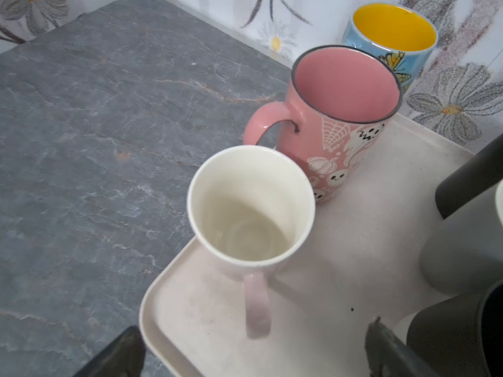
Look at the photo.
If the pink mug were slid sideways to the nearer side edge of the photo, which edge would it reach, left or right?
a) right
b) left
a) right
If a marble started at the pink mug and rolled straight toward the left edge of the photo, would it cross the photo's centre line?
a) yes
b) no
a) yes
